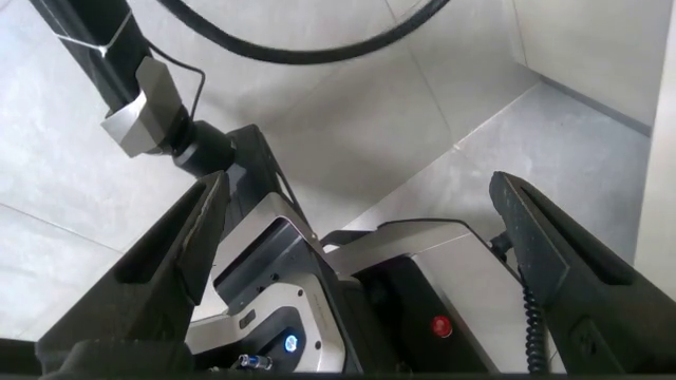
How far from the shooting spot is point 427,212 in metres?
0.89

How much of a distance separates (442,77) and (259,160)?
0.50 m

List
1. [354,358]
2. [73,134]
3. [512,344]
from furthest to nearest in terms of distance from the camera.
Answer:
[73,134], [512,344], [354,358]

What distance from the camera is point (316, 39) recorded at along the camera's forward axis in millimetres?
661

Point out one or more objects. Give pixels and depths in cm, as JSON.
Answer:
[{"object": "tiled floor", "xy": [454, 137], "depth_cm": 91.9}]

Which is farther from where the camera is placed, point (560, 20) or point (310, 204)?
point (310, 204)

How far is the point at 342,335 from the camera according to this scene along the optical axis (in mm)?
335

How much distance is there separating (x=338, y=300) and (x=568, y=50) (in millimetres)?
635

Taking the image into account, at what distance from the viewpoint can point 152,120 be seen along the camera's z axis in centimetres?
44.6

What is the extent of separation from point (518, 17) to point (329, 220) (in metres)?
0.65

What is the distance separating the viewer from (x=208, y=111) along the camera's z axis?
67.8 cm

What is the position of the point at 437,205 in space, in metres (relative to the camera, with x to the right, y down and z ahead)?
(0.256, 0.042, 0.878)

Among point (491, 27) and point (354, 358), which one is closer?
point (354, 358)

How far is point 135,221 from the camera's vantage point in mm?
739

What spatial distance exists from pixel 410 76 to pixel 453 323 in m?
0.52

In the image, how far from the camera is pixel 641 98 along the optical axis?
57.4 centimetres

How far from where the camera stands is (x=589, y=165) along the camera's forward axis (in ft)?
2.35

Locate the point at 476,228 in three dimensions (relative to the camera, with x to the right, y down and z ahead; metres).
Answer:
(0.320, 0.091, 0.789)
